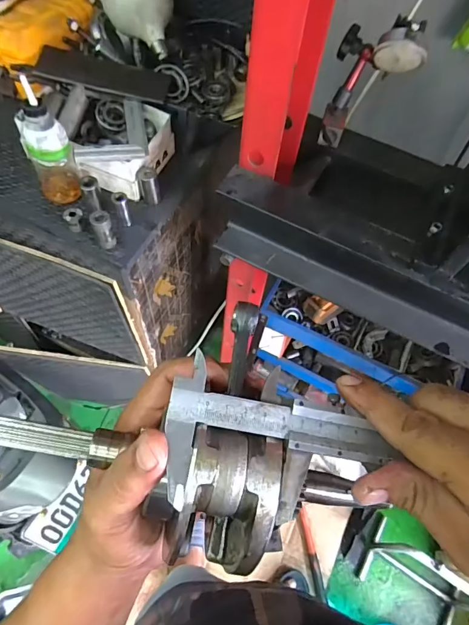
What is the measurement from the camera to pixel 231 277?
0.76 m

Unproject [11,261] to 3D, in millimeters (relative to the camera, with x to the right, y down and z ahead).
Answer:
(-379, -87, 682)

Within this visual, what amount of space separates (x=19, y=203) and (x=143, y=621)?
62.1cm

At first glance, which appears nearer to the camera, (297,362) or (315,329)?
(315,329)

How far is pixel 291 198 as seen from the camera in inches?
20.01

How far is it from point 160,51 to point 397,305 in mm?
592

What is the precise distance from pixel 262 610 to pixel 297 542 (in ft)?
3.30

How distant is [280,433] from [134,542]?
0.10 m

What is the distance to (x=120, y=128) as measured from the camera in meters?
0.66

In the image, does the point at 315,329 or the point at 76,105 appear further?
the point at 315,329

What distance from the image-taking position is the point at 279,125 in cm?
44.9

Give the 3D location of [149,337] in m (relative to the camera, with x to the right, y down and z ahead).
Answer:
(-0.181, 0.054, 0.854)

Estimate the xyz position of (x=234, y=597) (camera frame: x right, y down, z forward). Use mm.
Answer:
(0, 283, 398)

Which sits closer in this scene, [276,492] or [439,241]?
[276,492]

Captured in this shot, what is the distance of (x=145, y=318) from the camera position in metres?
0.77

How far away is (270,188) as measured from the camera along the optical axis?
50.8 centimetres

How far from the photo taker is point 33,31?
64.4 centimetres

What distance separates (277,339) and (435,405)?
92.9cm

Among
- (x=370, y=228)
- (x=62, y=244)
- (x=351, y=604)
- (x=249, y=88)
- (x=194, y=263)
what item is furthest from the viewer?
(x=351, y=604)

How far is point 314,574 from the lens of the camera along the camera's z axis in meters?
1.20

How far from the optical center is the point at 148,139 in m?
0.62

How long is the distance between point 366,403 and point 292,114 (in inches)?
17.37

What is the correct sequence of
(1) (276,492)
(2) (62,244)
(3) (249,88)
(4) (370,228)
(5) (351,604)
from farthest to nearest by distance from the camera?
(5) (351,604)
(2) (62,244)
(4) (370,228)
(3) (249,88)
(1) (276,492)
